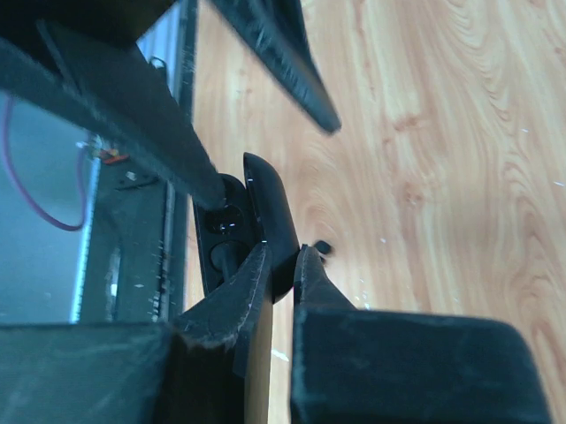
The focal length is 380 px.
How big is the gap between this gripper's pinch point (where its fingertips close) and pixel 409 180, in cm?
29.5

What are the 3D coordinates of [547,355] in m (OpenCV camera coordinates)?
(0.226, 0.122, 0.313)

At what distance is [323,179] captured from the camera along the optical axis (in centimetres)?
44.1

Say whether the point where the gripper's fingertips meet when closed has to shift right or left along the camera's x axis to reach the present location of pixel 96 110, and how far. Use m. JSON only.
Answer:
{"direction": "left", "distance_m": 0.055}

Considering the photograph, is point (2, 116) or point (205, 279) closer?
point (205, 279)

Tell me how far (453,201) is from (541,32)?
0.22m

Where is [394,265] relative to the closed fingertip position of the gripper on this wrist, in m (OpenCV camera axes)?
(0.114, 0.037, 0.232)

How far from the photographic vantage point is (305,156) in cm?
45.9

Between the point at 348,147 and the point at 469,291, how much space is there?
0.20 meters

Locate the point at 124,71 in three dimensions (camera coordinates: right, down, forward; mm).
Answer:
(-56, -50, 135)

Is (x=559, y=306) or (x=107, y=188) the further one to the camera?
(x=107, y=188)

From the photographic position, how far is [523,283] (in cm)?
33.6

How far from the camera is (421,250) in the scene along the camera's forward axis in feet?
1.24

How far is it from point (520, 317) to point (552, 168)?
15.0 cm

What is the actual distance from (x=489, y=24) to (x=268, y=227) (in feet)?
1.46

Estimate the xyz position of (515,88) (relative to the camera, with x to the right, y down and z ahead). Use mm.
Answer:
(251, -133, 398)

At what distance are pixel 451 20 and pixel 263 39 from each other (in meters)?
0.45

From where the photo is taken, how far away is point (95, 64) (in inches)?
4.82

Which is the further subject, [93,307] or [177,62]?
[177,62]

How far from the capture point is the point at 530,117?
38.2 cm

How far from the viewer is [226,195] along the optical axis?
0.507 ft

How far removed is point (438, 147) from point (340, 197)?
120 millimetres

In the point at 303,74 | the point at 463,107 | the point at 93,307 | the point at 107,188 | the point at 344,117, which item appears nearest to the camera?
the point at 303,74

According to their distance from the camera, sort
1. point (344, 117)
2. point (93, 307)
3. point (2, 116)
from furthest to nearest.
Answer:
point (2, 116) > point (93, 307) > point (344, 117)

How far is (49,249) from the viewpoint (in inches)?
21.63

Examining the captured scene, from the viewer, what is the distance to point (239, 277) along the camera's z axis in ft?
0.35

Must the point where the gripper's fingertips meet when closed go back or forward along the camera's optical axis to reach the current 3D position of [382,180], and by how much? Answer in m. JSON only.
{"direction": "forward", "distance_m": 0.266}
